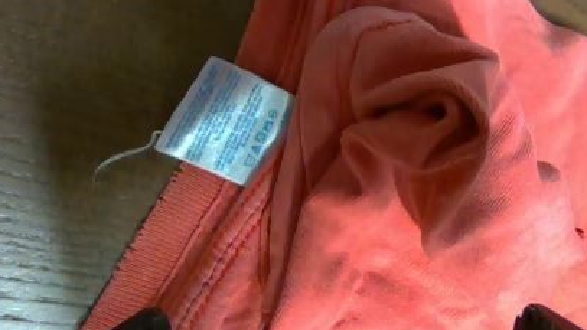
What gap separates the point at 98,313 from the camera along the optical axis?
0.476 ft

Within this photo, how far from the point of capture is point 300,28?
0.15 metres

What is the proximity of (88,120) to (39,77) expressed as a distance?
16mm

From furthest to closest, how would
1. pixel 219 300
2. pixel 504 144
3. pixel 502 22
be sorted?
pixel 502 22 > pixel 219 300 > pixel 504 144

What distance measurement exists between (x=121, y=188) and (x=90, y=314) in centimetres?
3.9

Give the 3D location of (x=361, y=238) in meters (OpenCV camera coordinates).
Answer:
(0.020, 0.022, 0.139)

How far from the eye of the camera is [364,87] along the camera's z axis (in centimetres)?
14.0

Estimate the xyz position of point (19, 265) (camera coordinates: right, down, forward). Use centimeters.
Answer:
(-7.5, 2.8, 13.8)

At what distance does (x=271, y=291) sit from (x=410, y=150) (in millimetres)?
61

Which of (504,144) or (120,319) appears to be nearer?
(504,144)

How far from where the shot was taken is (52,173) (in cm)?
13.9

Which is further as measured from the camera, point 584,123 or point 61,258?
point 584,123

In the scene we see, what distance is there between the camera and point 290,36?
14.9cm

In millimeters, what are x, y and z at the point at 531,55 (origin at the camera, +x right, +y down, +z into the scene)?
(94, -43, 175)

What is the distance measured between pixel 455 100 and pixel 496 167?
0.073 feet

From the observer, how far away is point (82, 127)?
14.0 cm

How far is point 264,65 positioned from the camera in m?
0.15

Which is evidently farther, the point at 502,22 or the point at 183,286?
the point at 502,22

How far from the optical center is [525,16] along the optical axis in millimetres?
176

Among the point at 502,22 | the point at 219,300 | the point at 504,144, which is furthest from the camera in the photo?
the point at 502,22

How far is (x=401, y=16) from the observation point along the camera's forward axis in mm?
142

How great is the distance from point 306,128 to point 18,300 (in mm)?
94

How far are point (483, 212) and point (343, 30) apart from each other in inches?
2.65
